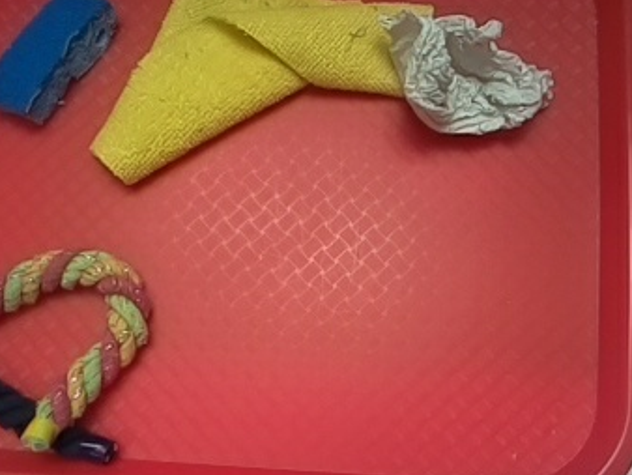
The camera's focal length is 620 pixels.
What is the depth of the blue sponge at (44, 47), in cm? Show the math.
Physical span ≈ 3.4 cm
Edges: (23, 30), (78, 77)
Span in the image = √((78 - 23)² + (77 - 30)²) = 72 px
Distance = focal length · physical span / span in the image = 620 · 3.4 / 72 = 29.3 cm
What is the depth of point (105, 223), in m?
0.300
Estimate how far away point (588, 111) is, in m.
0.300
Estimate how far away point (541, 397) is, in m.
0.289
